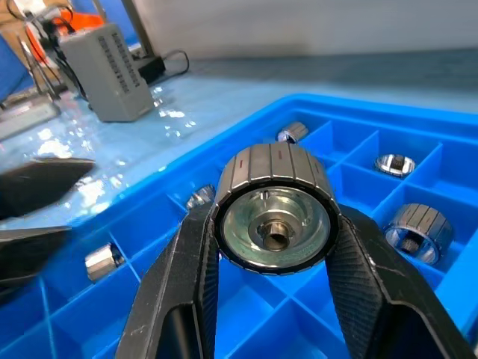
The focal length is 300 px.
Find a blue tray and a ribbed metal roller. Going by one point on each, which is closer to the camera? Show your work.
Blue tray: pixel (63, 317), depth ≈ 18.2 cm
Ribbed metal roller: pixel (276, 212), depth ≈ 7.9 cm
Compare the depths: 7.9 < 18.2
Closer to the camera: ribbed metal roller
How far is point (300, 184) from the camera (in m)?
0.074
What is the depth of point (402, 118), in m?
0.236
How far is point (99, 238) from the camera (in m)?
0.235
